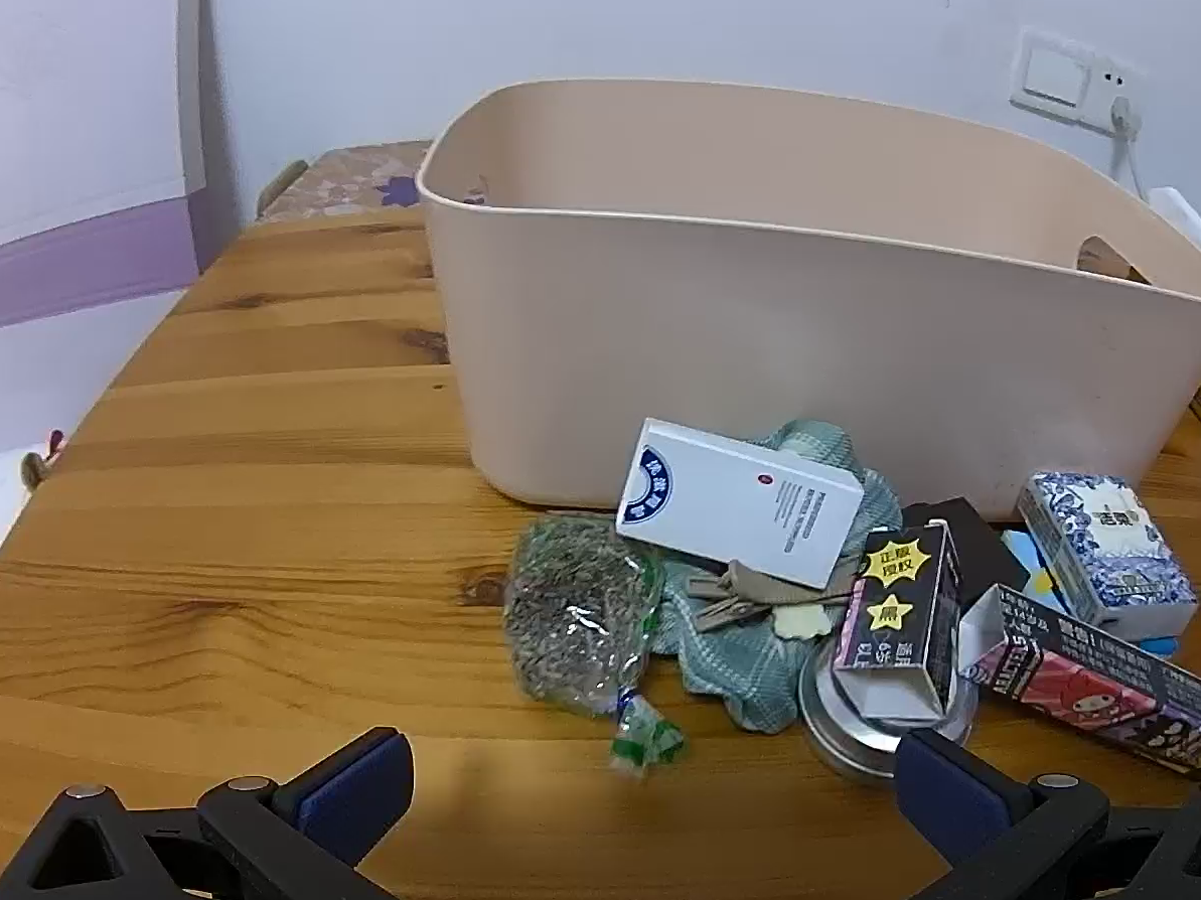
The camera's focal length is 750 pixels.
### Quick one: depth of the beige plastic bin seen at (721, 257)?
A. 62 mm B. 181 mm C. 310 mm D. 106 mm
B. 181 mm

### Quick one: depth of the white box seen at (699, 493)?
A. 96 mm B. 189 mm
B. 189 mm

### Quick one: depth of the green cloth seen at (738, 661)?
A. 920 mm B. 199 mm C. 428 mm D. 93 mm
B. 199 mm

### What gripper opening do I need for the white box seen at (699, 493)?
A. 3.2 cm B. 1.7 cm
A. 3.2 cm

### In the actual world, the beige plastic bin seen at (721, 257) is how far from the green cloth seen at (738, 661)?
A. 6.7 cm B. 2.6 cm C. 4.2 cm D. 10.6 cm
D. 10.6 cm

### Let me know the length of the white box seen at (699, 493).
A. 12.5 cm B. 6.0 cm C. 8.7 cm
B. 6.0 cm

